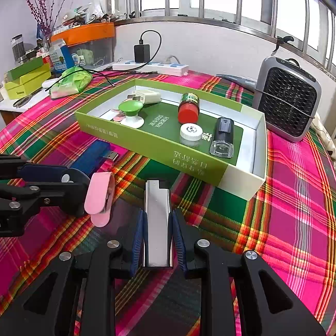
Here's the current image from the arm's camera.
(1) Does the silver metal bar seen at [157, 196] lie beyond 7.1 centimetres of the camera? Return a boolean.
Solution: true
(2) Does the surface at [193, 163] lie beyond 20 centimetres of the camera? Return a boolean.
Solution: false
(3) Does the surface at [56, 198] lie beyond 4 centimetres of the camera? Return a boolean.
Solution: true
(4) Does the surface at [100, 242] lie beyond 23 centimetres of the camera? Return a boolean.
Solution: false
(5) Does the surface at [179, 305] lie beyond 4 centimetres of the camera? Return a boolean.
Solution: true
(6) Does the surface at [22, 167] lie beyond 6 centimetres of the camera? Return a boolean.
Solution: true
